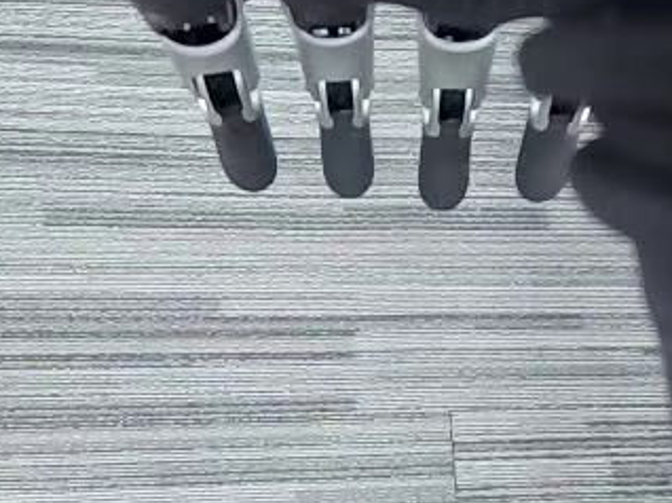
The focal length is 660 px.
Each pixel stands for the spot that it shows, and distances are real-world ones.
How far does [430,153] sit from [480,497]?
1.261 ft

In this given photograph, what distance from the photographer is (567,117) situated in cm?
15.4

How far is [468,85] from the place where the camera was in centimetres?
16.9

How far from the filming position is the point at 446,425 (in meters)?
0.523

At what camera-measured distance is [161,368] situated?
539mm

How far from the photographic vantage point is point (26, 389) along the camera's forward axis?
0.530 m

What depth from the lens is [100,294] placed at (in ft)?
1.857

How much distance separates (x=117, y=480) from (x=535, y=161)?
1.451ft

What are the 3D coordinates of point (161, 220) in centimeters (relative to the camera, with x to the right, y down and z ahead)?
(-15.1, -2.4, 59.8)

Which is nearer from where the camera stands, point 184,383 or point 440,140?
point 440,140

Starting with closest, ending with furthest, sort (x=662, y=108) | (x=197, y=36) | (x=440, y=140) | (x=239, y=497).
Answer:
(x=662, y=108) < (x=197, y=36) < (x=440, y=140) < (x=239, y=497)

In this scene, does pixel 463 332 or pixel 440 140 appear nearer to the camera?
pixel 440 140

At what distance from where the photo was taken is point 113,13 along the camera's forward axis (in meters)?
0.691

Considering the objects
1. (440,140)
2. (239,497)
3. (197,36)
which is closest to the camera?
(197,36)

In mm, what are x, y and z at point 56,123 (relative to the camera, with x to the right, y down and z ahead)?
(-250, -111, 635)

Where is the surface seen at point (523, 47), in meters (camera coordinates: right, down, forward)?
(0.021, -0.022, 0.077)

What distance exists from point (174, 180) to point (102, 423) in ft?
0.732

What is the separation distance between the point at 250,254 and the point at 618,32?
1.768 feet

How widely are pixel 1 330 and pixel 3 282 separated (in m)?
0.042

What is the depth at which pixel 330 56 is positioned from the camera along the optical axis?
6.31 inches

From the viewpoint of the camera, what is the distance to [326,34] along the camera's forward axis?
0.504 ft

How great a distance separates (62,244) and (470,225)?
356 millimetres

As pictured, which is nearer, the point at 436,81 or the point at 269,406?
the point at 436,81
